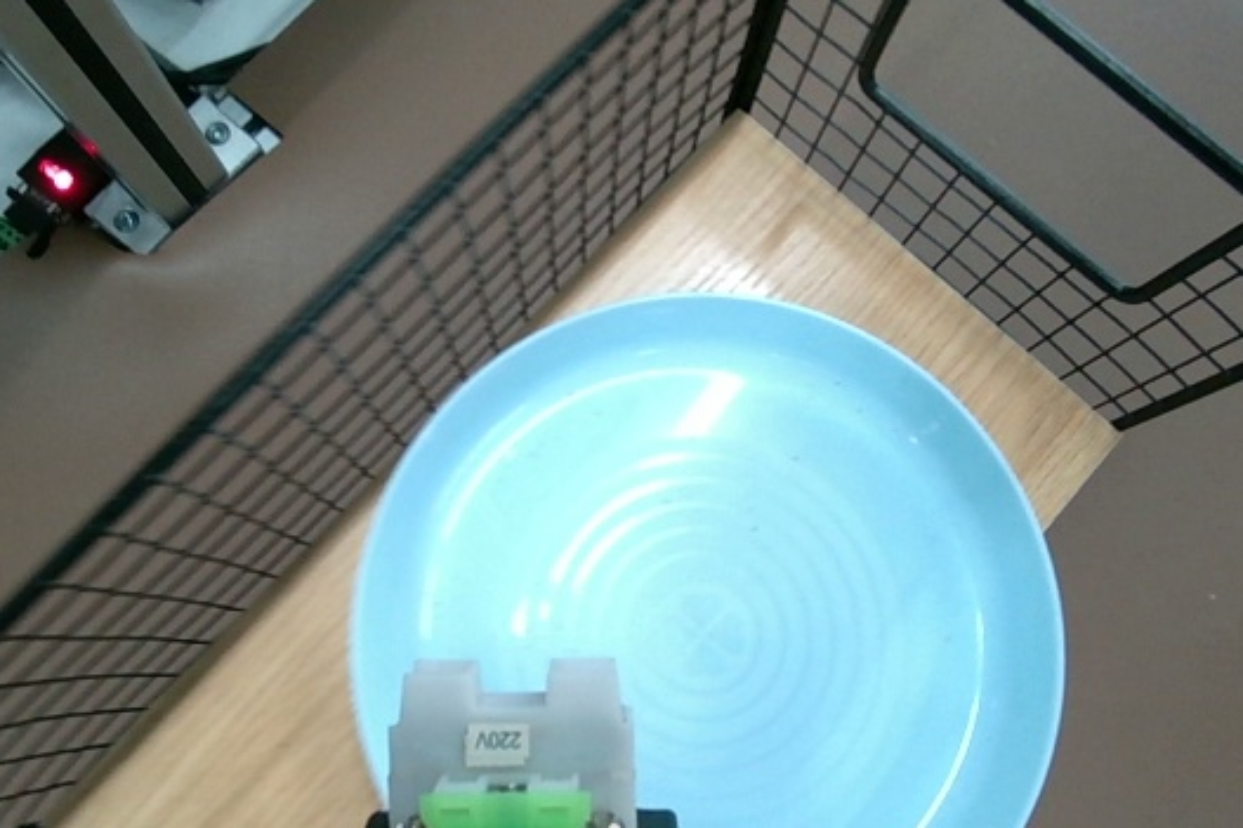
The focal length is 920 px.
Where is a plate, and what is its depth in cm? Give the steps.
Location: (718, 494)
Opposite edges: (400, 466), (1056, 737)
Apparent span = √((1056 - 400)² + (737 - 466)²) = 710 px
True span ≈ 18.5 cm
Distance = focal length × true span / apparent span = 920 × 18.5 / 710 = 24.0 cm
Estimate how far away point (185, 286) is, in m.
0.429
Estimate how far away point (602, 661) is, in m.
0.152
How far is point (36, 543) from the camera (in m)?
0.413
